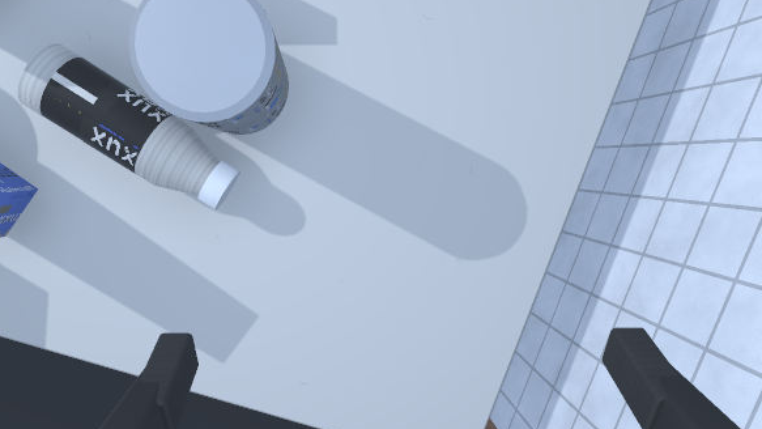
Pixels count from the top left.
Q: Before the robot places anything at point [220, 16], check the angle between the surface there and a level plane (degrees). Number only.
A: 0
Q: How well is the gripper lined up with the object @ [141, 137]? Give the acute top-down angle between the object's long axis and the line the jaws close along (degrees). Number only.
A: 34
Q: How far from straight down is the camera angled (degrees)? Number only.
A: 9
